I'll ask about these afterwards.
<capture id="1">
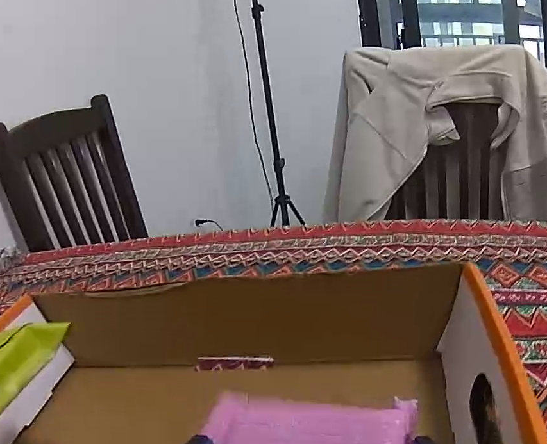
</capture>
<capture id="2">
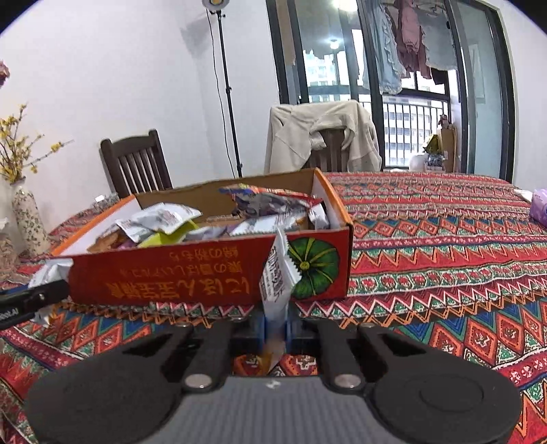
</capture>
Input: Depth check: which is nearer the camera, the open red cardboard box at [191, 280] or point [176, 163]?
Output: The open red cardboard box at [191, 280].
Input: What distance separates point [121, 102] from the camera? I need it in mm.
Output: 834mm.
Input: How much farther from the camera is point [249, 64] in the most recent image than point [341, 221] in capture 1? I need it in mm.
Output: 368mm.
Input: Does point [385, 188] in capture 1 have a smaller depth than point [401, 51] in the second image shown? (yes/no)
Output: Yes.
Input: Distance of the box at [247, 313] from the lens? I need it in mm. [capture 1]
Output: 313mm.
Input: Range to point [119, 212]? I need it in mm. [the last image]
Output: 361mm.
